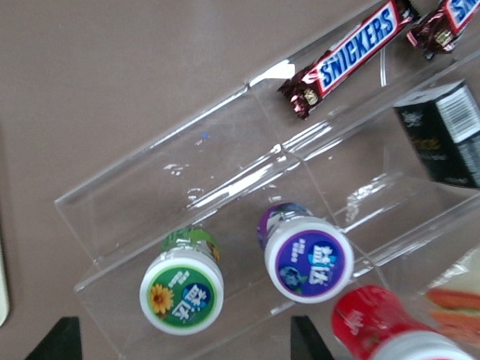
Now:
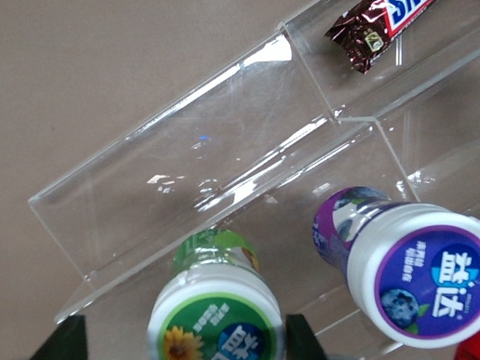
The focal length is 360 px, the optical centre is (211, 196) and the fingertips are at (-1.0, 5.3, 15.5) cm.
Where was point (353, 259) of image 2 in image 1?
[267, 248]
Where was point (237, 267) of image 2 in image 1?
[199, 252]
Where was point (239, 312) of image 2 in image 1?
[195, 276]
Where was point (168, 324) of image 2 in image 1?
[153, 282]
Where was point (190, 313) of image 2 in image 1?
[166, 275]
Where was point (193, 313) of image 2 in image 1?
[168, 276]
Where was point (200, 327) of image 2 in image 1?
[172, 285]
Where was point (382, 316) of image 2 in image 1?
[280, 282]
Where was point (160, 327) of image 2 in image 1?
[148, 285]
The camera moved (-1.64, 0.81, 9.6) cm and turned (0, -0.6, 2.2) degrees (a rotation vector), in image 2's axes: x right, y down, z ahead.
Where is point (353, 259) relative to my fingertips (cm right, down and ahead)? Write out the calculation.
Same point in image 1: (267, 248)
Lens distortion: small
Without the rotation = (267, 248) rotated by (0, 0.6, -2.2) degrees = (273, 246)
Parallax in x = 273 − 353 = -80 px
Pixels from centre = 273 − 211 = 62 px
Depth = (focal length × move right − pixels from centre × move ahead) / parallax = (360 × (-1.64) − 62 × 9.6) / (-80) = (-590.4 − 595.2) / (-80) = -1185.6 / (-80) = 14.8 cm
Right of the camera = (x − centre x) × depth / focal length = (353 − 211) × 14.8 / 360 = 5.8 cm
Down from the camera = (y − centre y) × depth / focal length = (259 − 196) × 14.8 / 360 = 2.6 cm
Offset = (right, down, depth) − fingertips = (5.8, 2.6, 14.8) − (-1.0, 5.3, 15.5) = (6.8, -2.7, -0.7) cm
Would the fingertips close on that exact spot? no
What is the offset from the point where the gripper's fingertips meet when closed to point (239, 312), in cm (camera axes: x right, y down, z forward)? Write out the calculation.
Same point in image 1: (195, 276)
Lens distortion: small
Without the rotation = (195, 276) rotated by (0, 0.6, -2.2) degrees = (202, 276)
Parallax in x = 202 − 239 = -37 px
Pixels from centre = 202 − 211 = -9 px
Depth = (focal length × move right − pixels from centre × move ahead) / parallax = (360 × (-1.64) − (-9) × 9.6) / (-37) = (-590.4 − (-86.4)) / (-37) = -504 / (-37) = 13.6 cm
Right of the camera = (x − centre x) × depth / focal length = (239 − 211) × 13.6 / 360 = 1.1 cm
Down from the camera = (y − centre y) × depth / focal length = (312 − 196) × 13.6 / 360 = 4.4 cm
Offset = (right, down, depth) − fingertips = (1.1, 4.4, 13.6) − (-1.0, 5.3, 15.5) = (2.1, -0.9, -1.9) cm
Would the fingertips close on that exact spot? maybe
